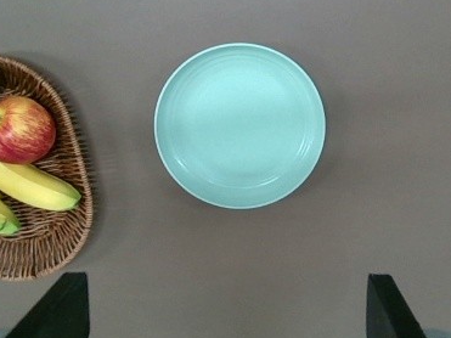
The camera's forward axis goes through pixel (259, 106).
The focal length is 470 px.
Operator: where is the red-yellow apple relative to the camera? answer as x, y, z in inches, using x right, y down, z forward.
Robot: -10.1, 1.0, 19.5
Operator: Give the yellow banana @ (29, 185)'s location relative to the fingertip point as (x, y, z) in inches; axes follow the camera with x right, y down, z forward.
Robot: -9.8, 1.1, 14.4
